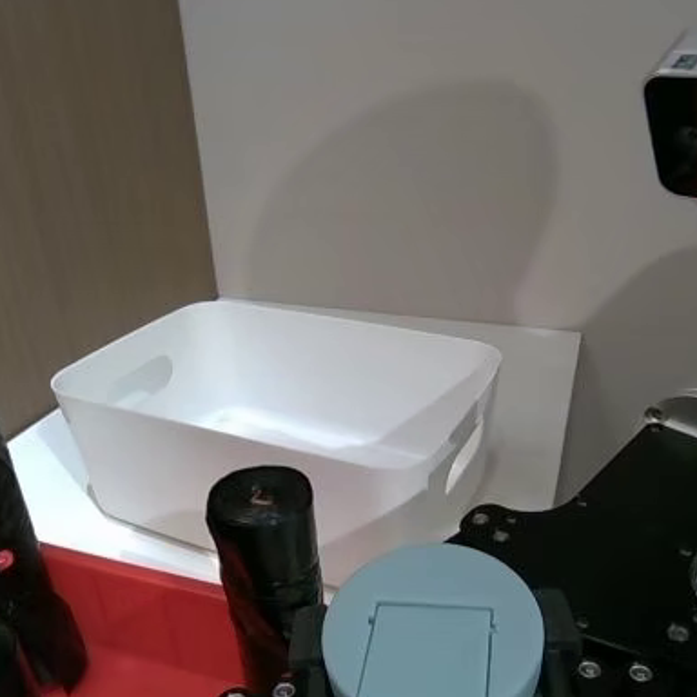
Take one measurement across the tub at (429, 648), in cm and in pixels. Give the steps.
Real span ≈ 4.8 cm
Edge pixels: (325, 660), (541, 660)
Span in the image = 541 - 325 = 216 px
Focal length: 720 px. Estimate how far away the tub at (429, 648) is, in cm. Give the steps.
Distance = focal length · real span / span in the image = 720 · 4.8 / 216 = 16.0 cm
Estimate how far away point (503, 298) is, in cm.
88.7
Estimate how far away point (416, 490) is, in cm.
43.1
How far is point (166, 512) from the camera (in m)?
0.522
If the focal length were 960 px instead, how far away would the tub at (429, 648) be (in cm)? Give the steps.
Distance = focal length · real span / span in the image = 960 · 4.8 / 216 = 21.3 cm
